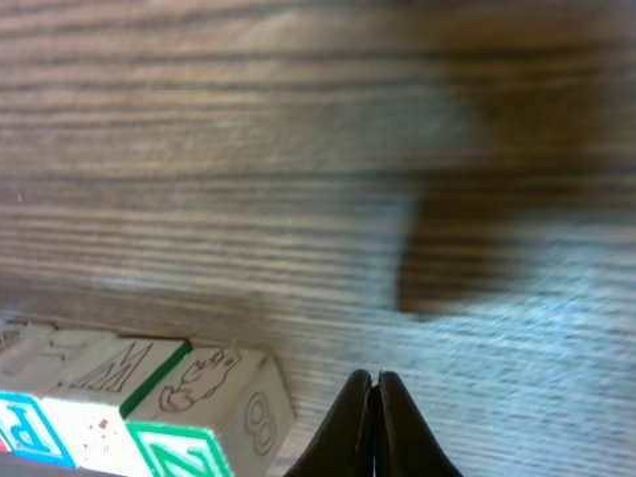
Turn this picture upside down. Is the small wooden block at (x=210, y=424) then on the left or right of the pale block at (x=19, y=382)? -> left
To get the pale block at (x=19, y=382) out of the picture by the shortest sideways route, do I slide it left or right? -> left
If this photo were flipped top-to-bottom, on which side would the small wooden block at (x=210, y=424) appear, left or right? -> left
